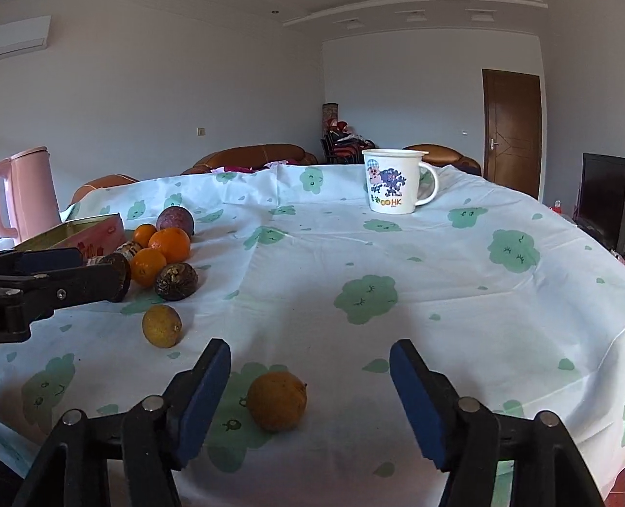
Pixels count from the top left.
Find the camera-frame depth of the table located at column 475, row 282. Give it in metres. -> about 0.220 metres
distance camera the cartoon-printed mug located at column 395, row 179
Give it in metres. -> about 0.420 metres
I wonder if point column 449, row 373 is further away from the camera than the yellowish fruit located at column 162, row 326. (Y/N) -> N
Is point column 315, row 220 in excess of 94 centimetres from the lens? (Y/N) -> N
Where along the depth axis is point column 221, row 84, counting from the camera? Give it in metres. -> about 2.961 metres
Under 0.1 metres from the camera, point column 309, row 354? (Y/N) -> N
